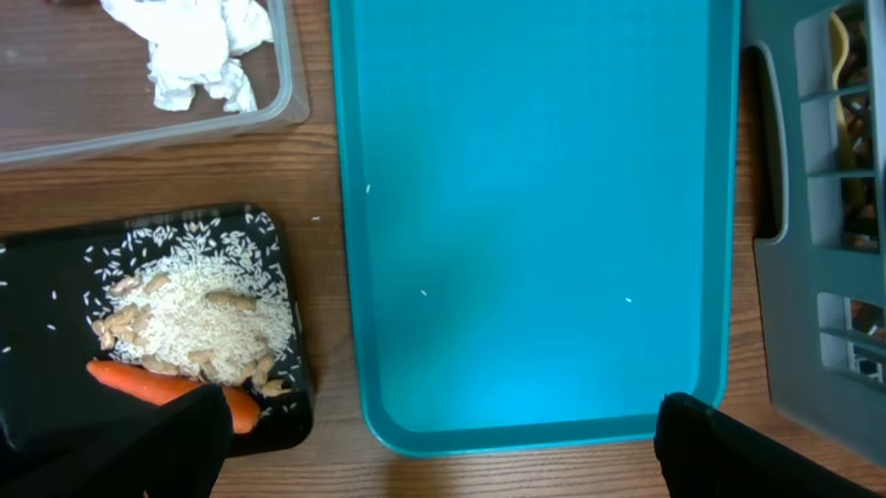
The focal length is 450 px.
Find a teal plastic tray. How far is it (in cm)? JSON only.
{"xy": [536, 112], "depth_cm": 34.7}
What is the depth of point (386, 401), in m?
0.373
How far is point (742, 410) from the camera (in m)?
0.395
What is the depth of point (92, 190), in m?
0.341
